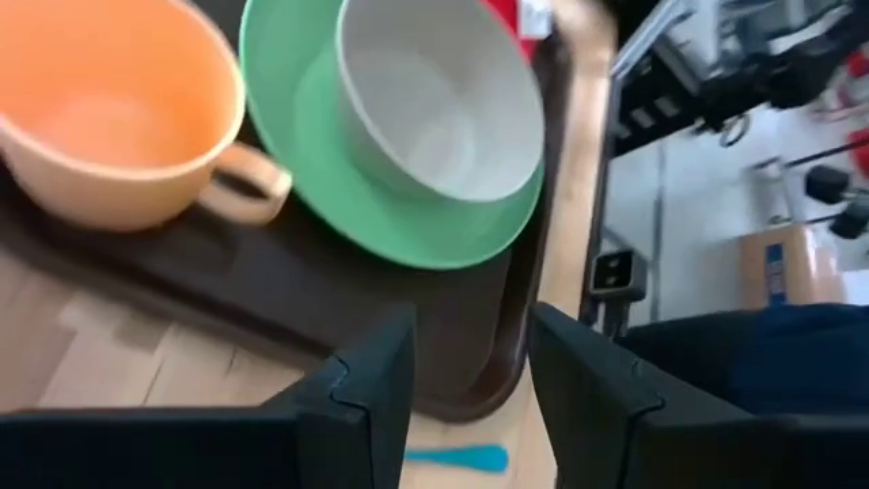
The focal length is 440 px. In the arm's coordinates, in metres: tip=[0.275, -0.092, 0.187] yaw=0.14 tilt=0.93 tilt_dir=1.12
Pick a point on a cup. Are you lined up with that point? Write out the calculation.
Cup: pixel (122, 86)
Spot straight below the gripper: (258, 379)
Offset right in the picture ≈ -0.097 m
Offset up in the picture ≈ 0.136 m
Picture right, in the arm's axes = (cos(yaw), sin(yaw)) = (cos(0.14), sin(0.14)) = (0.990, 0.140)
Picture up, in the arm's axes = (-sin(yaw), cos(yaw)) = (-0.140, 0.990)
Move = offset right * picture right + offset up * picture up = -0.097 * (0.990, 0.140) + 0.136 * (-0.140, 0.990) = (-0.115, 0.121) m
Target = tip + move = (0.275, -0.092) + (-0.115, 0.121) = (0.160, 0.029) m
Length of the move = sqrt((-0.115)^2 + 0.121^2) = 0.167 m
Lined up (within 0.02 m)? 0.167 >= 0.02, so no
